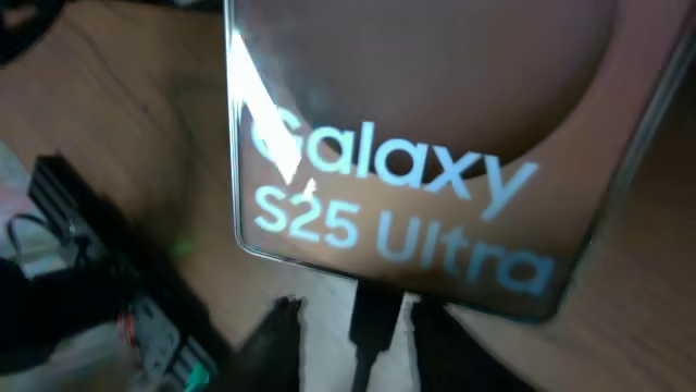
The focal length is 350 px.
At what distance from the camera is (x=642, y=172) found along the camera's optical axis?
0.591 feet

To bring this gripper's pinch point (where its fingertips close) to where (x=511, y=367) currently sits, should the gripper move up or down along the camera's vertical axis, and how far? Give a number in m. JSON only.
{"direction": "down", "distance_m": 0.072}

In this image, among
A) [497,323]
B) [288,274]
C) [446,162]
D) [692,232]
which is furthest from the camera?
[288,274]

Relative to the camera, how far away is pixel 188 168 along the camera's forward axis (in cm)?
33.1

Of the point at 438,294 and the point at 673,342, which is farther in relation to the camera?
the point at 673,342

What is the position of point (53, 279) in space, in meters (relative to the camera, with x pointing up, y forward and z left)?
(-0.076, 0.314, 0.262)

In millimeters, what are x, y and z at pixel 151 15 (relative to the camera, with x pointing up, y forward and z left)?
(171, 335, 185)

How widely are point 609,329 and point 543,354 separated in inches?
1.51

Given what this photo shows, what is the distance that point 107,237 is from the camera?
14.33 inches

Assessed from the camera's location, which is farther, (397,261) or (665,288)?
(665,288)

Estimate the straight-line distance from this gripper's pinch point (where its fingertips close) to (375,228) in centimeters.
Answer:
3.2

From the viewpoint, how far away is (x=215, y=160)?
31.5cm

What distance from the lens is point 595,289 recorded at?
0.19 m

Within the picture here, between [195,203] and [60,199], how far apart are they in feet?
0.65

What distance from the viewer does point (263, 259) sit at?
30.0 centimetres

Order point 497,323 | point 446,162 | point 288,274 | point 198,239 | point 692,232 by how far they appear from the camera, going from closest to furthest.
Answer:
point 446,162 → point 692,232 → point 497,323 → point 288,274 → point 198,239

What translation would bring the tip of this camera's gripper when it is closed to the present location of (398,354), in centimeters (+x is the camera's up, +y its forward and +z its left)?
(-8.0, 15.8, -3.9)

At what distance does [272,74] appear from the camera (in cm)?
7.5

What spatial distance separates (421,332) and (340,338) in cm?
21.3

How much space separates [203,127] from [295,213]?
269 mm

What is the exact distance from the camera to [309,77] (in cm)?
7.3

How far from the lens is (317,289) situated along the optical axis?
278mm

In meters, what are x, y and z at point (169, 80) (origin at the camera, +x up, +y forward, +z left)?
(0.108, 0.332, 0.166)

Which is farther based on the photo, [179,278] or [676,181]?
[179,278]

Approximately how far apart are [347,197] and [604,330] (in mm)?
198

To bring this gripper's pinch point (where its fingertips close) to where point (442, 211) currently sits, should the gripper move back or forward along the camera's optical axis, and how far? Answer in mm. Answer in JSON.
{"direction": "back", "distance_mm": 21}

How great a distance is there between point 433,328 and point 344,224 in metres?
0.03
